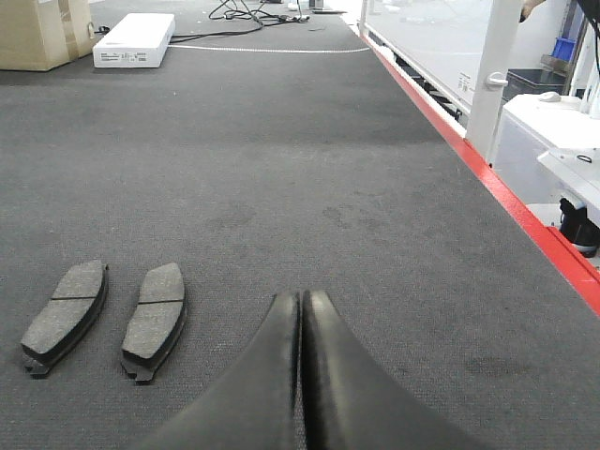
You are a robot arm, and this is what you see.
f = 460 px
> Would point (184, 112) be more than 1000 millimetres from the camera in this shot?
nope
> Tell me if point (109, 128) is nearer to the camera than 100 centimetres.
yep
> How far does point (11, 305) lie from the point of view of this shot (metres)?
About 0.359 metres from the camera.
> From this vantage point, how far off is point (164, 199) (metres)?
0.517 metres, roughly.
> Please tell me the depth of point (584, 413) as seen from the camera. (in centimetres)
It's 29.0 centimetres away.
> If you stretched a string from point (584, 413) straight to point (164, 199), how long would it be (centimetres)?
It comes to 42.3 centimetres.
